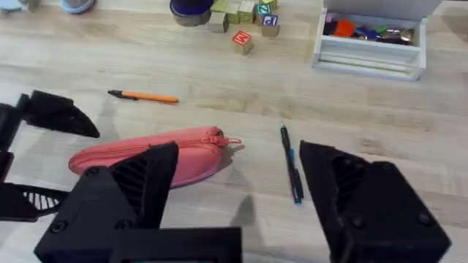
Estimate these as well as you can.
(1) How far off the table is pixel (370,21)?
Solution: It's 0.034m up.
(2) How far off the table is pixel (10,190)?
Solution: Its height is 0.114m.
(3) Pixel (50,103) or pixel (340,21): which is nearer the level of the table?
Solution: Pixel (340,21) is lower.
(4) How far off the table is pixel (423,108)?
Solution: It's 0.000m up.
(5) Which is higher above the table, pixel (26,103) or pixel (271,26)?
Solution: Pixel (26,103) is higher.
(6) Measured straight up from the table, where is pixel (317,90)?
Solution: Its height is 0.000m.
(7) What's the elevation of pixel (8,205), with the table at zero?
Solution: It's 0.110m up.
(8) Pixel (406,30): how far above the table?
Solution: Its height is 0.023m.
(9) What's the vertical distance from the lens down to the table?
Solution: The camera is at 0.434m.
